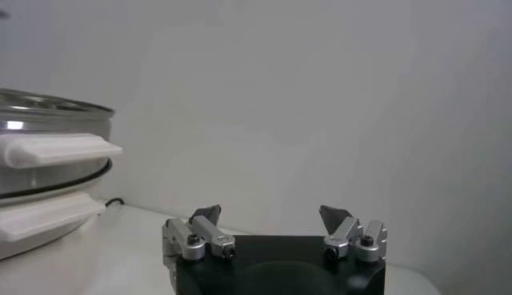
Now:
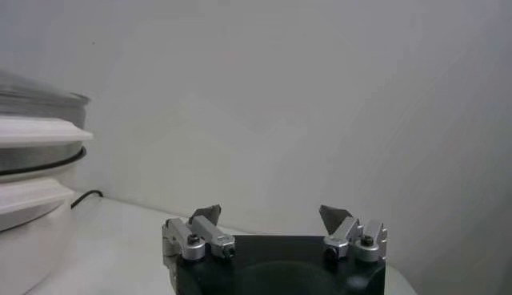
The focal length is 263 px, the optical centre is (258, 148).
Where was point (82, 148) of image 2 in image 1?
[108, 160]
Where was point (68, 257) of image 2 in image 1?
[97, 267]
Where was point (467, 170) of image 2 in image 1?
[497, 172]
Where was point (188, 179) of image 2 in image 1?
[208, 186]
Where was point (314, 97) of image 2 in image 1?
[334, 100]
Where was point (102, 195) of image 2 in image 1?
[123, 203]
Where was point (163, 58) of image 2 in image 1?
[181, 66]
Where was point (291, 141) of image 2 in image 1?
[311, 145]
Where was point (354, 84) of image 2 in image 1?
[375, 86]
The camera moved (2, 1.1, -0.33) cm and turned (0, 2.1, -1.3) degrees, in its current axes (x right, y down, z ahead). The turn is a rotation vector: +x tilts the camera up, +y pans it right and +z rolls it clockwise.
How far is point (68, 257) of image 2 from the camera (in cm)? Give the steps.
In image 1: (97, 267)
Lens distortion: small
With the camera's turn undone = (97, 267) rotated by (0, -2.1, 1.3) degrees = (81, 266)
Shift in x = 81 - 68 = 13 px
Pixels from centre = 81 - 258 = -177 px
Depth = (focal length · move right - pixels from centre · move ahead) / shift = (263 · 2 - (-177) · (-0.33)) / 13 = (526 - 58.41) / 13 = 467.59 / 13 = 36.0 cm
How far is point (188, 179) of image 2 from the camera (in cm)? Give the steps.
In image 1: (208, 186)
Lens distortion: small
With the camera's turn undone = (208, 186) rotated by (0, -2.1, 1.3) degrees = (197, 185)
Shift in x = 197 - 188 = 9 px, too small to triangulate
Depth ≈ 56.1 cm
